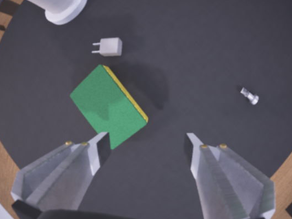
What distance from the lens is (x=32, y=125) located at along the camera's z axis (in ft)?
0.80

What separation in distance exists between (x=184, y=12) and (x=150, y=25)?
0.197 feet

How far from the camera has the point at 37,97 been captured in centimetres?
23.3

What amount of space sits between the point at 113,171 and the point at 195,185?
0.515 ft

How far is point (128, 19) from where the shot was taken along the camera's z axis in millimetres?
197

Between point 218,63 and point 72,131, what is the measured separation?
10.83 inches

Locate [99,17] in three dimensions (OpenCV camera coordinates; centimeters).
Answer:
(-8.0, -15.6, 19.9)

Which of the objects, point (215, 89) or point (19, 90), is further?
point (19, 90)

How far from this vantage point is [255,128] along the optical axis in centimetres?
20.6

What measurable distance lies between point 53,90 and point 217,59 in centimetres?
29.0

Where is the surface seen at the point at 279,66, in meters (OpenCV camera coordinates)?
(0.260, -0.090, 0.182)

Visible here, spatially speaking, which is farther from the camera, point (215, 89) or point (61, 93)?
point (61, 93)

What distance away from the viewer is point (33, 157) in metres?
0.26

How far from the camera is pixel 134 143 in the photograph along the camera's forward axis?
0.23 m

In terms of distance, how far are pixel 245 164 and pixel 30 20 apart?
430 millimetres

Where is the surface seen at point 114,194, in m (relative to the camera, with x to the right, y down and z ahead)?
(-0.067, 0.174, 0.252)

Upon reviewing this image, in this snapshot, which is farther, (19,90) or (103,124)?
(19,90)

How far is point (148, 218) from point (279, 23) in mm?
529

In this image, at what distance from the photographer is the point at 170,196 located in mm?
242

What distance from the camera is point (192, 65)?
20.1 centimetres

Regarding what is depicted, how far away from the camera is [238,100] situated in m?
0.20
